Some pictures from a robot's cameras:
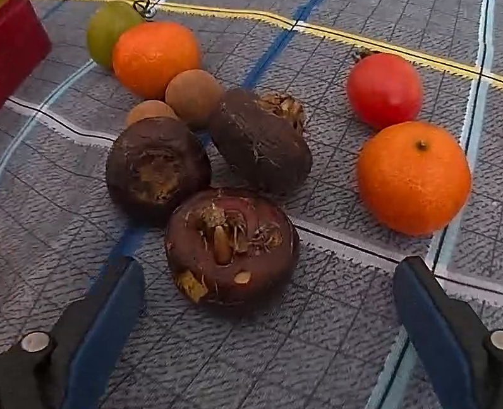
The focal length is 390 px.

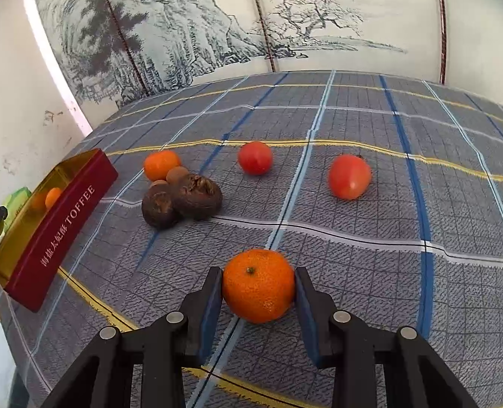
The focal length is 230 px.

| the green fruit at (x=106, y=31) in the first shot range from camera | 17.8 cm |
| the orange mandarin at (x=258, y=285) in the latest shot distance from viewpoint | 10.1 cm |
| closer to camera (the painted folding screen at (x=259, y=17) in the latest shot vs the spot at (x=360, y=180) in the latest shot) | The spot at (x=360, y=180) in the latest shot |
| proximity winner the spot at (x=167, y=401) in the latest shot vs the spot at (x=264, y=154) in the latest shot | The spot at (x=167, y=401) in the latest shot |
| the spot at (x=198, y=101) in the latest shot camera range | 44.6 cm |
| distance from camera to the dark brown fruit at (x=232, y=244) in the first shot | 11.1 cm |
